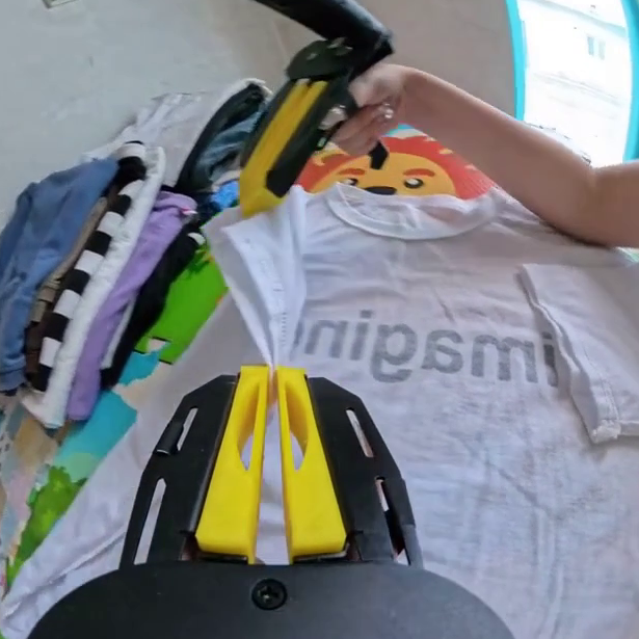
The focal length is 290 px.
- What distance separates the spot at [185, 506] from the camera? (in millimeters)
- Maybe 57 millimeters.
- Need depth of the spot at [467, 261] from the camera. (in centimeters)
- It's roughly 29 centimeters from the lens.
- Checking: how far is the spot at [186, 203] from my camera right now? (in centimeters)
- Somewhere near 40 centimeters.
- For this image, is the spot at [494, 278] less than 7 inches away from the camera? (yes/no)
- No
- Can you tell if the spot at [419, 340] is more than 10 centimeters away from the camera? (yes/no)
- Yes
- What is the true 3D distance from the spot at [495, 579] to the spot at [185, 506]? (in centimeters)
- I'd say 21 centimeters.
